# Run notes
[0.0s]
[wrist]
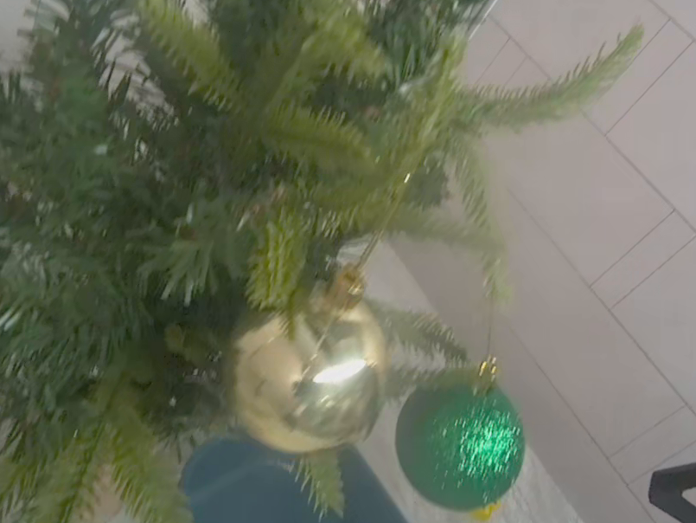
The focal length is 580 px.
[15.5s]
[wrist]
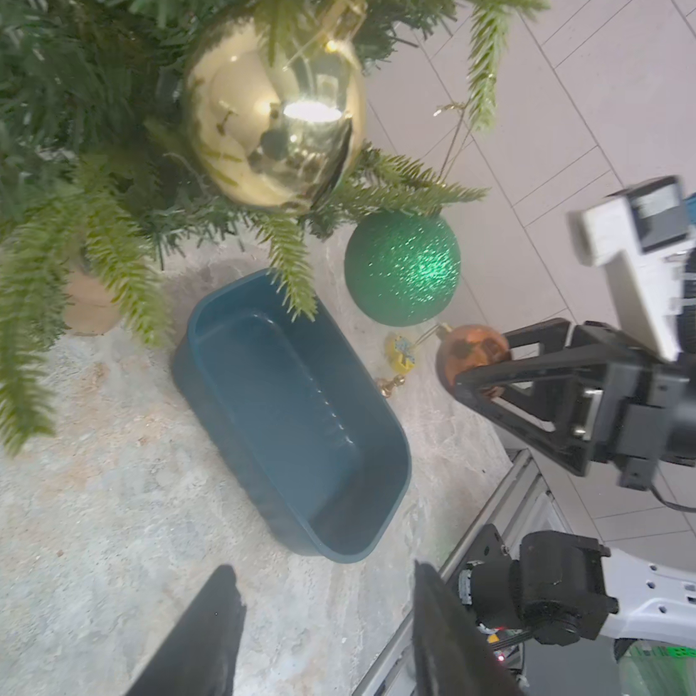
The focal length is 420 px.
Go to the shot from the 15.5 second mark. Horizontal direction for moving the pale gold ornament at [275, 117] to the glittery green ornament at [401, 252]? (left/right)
right
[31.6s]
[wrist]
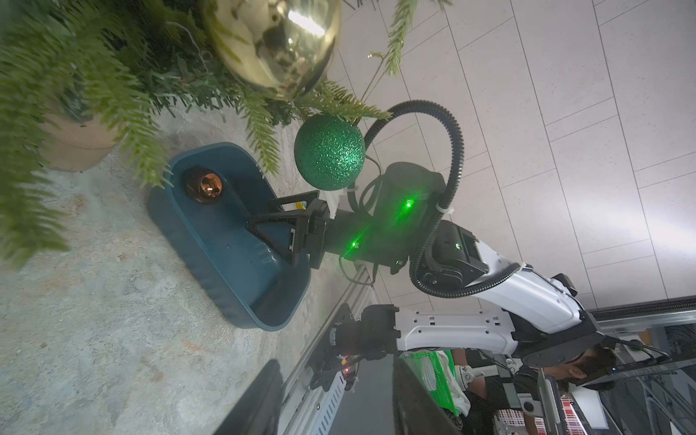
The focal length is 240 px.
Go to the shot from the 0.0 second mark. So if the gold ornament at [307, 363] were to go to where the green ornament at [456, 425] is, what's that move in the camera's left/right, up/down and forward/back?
58 millimetres to the right, then 31 millimetres down, then 56 millimetres forward
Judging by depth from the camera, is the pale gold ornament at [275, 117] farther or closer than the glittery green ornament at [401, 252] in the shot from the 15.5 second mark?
closer
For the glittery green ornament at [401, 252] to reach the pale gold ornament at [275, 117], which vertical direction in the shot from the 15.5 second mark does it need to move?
up
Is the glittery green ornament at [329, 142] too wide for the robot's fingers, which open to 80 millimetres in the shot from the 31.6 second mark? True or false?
false
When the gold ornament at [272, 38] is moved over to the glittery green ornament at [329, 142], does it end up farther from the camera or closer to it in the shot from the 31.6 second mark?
farther
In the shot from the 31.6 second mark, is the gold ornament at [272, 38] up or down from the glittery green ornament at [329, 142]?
up
